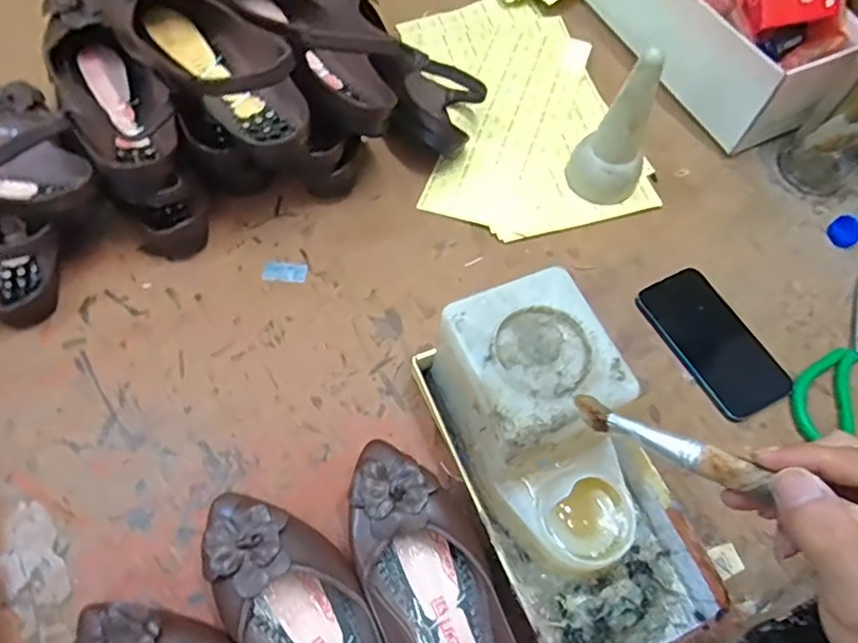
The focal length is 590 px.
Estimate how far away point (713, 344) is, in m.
0.522
